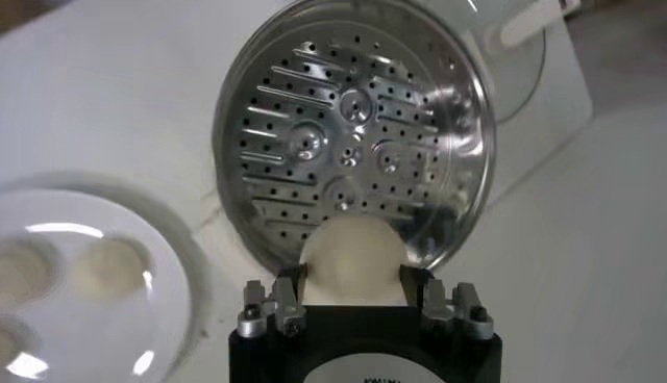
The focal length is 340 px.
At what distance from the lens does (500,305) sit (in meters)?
0.706

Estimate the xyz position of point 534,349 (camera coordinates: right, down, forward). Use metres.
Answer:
(0.440, 0.349, 0.756)

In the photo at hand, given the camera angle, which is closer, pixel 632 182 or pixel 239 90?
pixel 239 90

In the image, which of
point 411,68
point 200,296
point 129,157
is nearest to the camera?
point 411,68

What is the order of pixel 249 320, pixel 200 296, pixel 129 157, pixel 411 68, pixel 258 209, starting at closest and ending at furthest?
pixel 249 320
pixel 258 209
pixel 411 68
pixel 129 157
pixel 200 296

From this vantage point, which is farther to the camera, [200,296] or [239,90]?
[200,296]

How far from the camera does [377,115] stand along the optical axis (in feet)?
1.316

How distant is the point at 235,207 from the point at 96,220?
0.241 meters

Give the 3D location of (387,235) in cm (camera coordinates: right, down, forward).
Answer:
(3.6, 3.0, 24.4)

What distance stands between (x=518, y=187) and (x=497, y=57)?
0.256 meters

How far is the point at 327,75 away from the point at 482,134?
0.183 m

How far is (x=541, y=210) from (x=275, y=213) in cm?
59.9

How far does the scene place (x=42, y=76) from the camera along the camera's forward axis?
0.415 m

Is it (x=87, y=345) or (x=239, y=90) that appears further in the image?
(x=87, y=345)

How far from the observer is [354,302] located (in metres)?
0.231

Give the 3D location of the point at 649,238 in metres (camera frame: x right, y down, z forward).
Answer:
(0.782, 0.115, 0.847)

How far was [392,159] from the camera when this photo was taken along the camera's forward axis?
414mm

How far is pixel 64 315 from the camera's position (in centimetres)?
44.9

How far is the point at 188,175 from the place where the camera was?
0.482 meters

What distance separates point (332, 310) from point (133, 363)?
0.473 metres

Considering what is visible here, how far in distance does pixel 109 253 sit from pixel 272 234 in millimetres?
243

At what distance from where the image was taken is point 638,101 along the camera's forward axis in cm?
76.9

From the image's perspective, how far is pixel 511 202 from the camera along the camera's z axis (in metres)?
0.683
